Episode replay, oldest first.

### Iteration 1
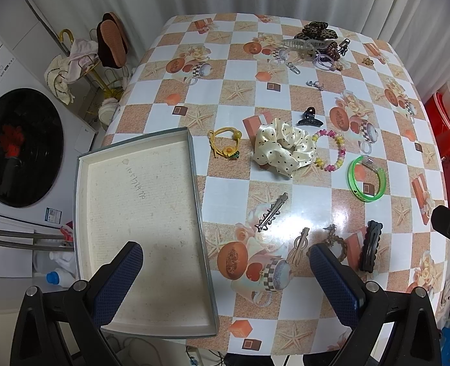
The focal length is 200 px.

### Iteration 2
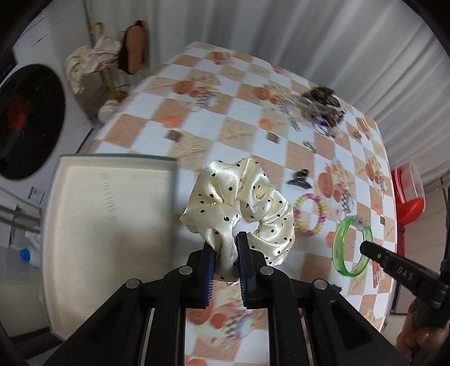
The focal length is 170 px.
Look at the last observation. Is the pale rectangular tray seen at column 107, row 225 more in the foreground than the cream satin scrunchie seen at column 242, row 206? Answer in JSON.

{"estimate": false}

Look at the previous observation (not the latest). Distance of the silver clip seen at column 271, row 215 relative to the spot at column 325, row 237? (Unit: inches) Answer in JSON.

{"estimate_in": 3.5}

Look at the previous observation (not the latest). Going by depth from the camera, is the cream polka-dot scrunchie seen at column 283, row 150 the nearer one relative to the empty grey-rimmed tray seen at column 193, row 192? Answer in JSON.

{"estimate": true}

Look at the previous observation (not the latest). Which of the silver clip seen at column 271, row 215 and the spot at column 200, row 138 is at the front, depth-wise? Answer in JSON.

{"estimate": "silver clip seen at column 271, row 215"}

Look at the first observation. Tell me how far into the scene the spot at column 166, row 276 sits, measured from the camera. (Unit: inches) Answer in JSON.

{"estimate_in": 9.9}

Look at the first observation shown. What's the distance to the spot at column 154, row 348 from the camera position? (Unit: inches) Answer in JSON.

{"estimate_in": 26.6}

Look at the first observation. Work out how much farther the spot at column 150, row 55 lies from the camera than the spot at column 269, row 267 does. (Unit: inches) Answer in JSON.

{"estimate_in": 5.6}

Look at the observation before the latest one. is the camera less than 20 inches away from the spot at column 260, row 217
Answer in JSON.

{"estimate": true}

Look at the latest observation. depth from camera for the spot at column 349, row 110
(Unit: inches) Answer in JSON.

{"estimate_in": 17.1}

